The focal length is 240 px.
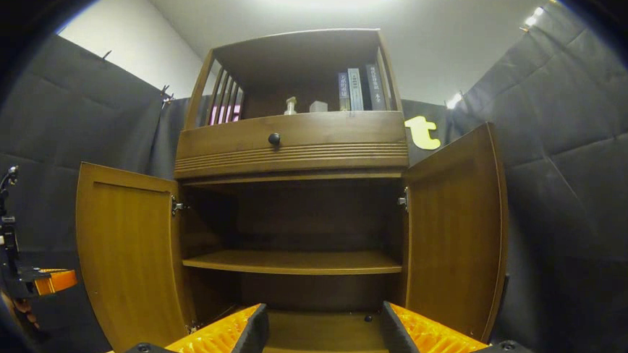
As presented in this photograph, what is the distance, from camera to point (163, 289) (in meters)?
0.39

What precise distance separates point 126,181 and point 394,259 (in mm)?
633

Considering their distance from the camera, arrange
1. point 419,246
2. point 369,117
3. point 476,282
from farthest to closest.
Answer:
point 369,117, point 419,246, point 476,282

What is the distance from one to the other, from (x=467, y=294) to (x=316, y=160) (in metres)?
0.38

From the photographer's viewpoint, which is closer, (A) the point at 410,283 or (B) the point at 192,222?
(A) the point at 410,283

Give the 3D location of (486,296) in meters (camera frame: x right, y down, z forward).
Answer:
(0.174, 0.128, 0.155)

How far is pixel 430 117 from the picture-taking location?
1.36 metres

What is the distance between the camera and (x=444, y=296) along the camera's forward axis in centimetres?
24.5

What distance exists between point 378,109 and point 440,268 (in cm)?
51.5

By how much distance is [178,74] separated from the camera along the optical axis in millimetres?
1470

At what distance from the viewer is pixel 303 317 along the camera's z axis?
0.65 m

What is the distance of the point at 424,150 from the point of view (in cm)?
126.3

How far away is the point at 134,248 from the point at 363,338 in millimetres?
632

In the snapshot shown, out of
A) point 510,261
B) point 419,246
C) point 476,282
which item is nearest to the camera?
point 476,282

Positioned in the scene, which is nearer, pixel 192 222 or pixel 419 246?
pixel 419 246

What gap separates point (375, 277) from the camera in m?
0.71

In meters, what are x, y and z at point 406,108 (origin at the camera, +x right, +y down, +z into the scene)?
(0.596, -0.533, 1.401)

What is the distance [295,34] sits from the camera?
2.135 ft

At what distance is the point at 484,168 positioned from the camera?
0.19m

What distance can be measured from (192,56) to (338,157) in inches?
82.62

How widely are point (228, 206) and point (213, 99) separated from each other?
43.3 centimetres

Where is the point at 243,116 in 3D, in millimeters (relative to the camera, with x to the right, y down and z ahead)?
(-304, -301, 953)

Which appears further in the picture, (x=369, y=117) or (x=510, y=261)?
(x=510, y=261)
